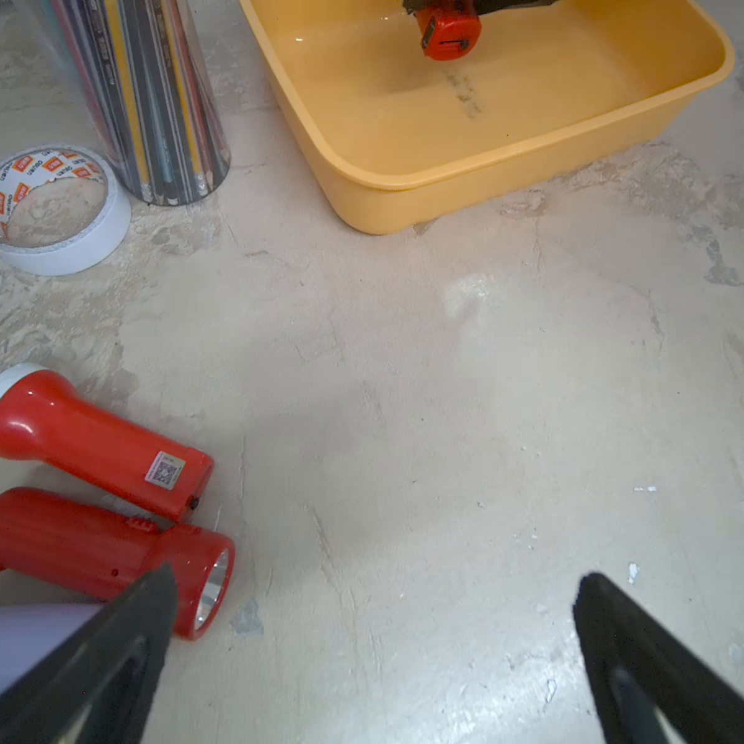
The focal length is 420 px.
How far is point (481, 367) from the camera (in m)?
0.290
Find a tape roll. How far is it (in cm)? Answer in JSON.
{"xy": [44, 163], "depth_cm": 30.4}
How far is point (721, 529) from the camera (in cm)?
26.4
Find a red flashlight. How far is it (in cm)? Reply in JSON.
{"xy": [32, 420], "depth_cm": 21.6}
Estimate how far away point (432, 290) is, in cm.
30.9
